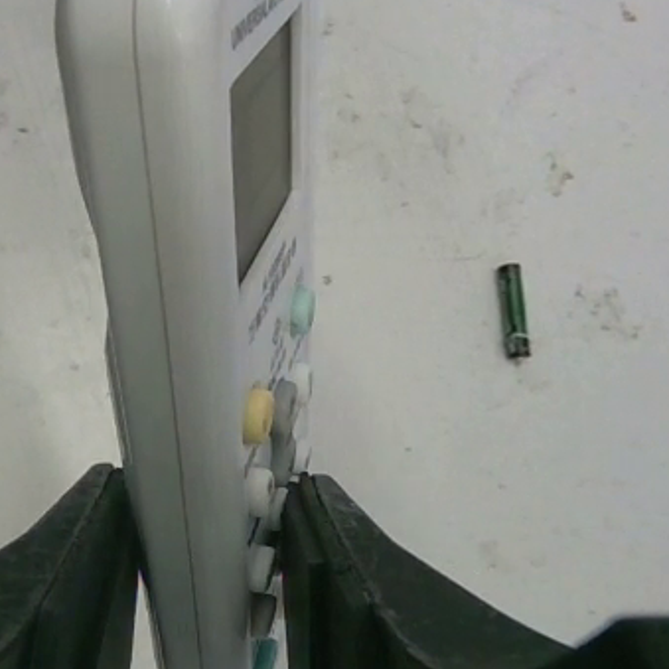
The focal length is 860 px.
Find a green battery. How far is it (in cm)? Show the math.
Location: (508, 277)
Opposite edges: (507, 263), (518, 357)
Apparent size = √((518 - 507)² + (357 - 263)²) = 95 px
Real size ≈ 4.3 cm
Distance = focal length · real size / apparent size = 860 · 4.3 / 95 = 38.9 cm
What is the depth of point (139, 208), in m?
0.083
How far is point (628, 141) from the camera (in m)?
0.413
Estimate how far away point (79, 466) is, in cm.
34.5
